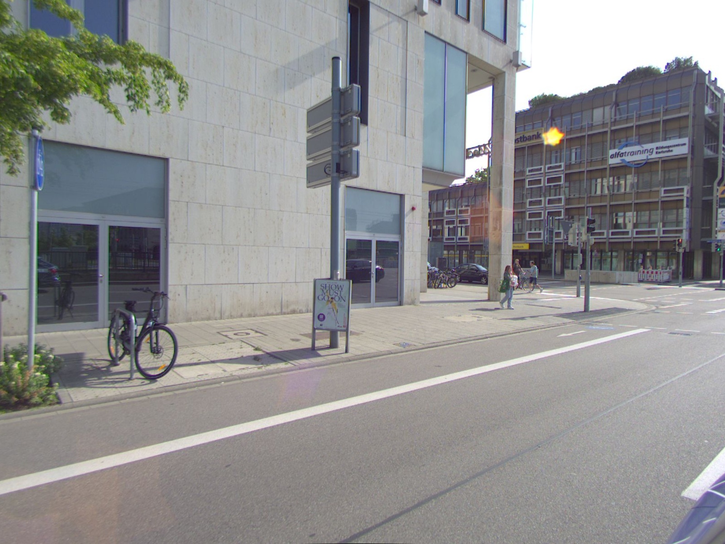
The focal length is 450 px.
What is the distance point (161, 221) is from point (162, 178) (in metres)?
0.92

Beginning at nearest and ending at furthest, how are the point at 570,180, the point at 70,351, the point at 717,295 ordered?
the point at 70,351, the point at 717,295, the point at 570,180

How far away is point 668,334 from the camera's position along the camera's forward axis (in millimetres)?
10184

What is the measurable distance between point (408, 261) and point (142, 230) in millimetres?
8201

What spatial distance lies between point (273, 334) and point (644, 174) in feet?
172

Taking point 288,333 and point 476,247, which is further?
point 476,247

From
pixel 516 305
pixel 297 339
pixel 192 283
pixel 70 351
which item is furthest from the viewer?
pixel 516 305

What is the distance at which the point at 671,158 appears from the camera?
4676cm

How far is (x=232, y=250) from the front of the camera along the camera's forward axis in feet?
35.9

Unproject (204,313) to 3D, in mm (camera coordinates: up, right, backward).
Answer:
(-933, -3717, -10527)

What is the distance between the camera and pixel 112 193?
30.5ft

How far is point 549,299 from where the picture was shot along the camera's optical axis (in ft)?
62.0

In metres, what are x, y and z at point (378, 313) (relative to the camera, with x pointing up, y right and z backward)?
(-1.11, 0.44, -12.34)

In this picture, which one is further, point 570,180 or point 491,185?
point 570,180

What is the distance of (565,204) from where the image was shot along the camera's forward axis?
5413cm

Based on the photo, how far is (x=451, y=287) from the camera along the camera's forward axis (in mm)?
26972

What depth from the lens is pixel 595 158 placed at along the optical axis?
172 ft

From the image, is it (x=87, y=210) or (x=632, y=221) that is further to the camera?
(x=632, y=221)

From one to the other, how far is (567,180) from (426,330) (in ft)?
165

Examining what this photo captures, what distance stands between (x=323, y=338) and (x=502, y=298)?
8825 millimetres

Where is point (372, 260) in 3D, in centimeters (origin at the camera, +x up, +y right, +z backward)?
(35, 31, -1401)

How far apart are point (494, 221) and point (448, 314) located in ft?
24.2

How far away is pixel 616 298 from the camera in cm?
2041
